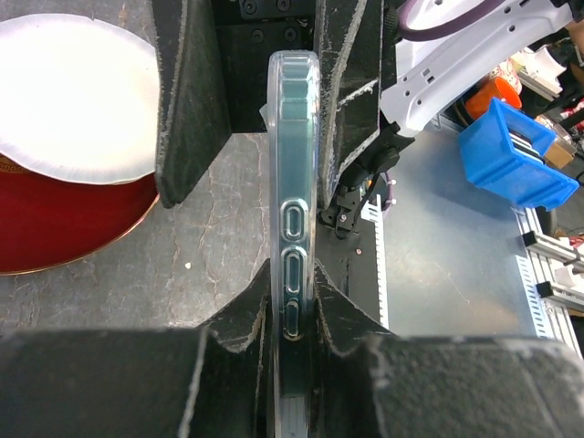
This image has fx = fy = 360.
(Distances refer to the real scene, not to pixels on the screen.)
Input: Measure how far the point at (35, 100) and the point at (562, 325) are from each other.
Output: 90.3 centimetres.
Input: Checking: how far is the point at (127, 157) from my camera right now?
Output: 37.5 centimetres.
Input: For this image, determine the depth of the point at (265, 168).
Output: 51.9 centimetres.
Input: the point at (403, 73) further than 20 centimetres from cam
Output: Yep.
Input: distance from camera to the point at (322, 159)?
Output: 10.9 centimetres.
